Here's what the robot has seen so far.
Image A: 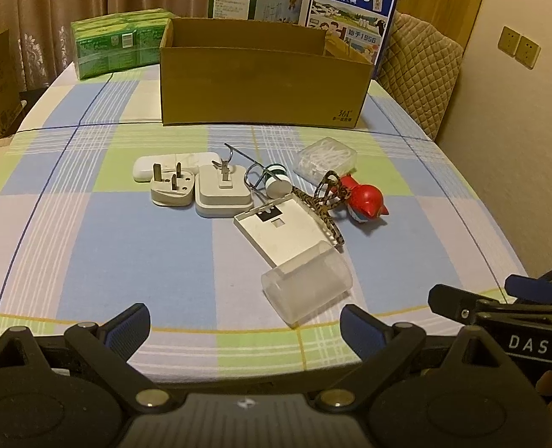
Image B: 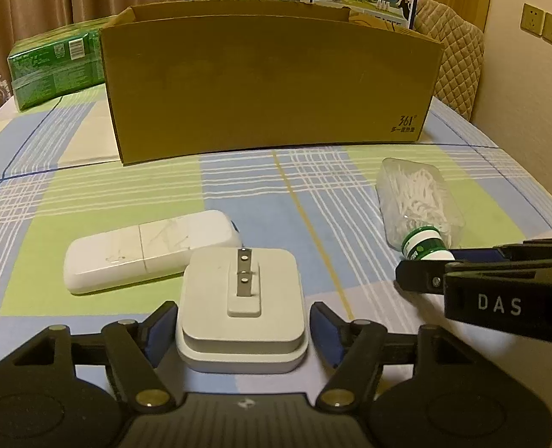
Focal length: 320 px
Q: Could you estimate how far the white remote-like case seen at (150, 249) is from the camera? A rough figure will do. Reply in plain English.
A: I'd estimate 175 mm.
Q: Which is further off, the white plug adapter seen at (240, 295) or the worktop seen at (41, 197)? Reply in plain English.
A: the worktop
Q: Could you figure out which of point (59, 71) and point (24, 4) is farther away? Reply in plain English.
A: I think point (24, 4).
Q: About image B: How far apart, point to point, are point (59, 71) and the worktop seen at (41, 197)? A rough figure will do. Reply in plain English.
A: Roughly 281 mm in a straight line.
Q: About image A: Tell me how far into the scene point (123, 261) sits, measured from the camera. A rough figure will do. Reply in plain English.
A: I'd say 283 mm.
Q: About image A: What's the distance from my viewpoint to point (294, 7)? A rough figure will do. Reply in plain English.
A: The depth is 712 mm.
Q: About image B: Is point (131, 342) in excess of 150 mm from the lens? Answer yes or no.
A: No
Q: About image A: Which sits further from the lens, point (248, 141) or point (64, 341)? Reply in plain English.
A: point (248, 141)
